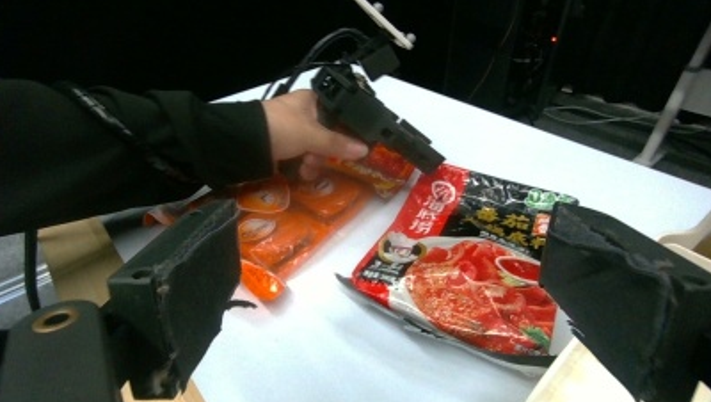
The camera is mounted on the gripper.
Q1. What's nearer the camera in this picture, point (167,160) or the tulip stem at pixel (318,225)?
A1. not in this picture

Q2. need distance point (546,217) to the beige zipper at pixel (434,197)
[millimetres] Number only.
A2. not visible

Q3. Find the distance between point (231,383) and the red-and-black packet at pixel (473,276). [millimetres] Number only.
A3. 179

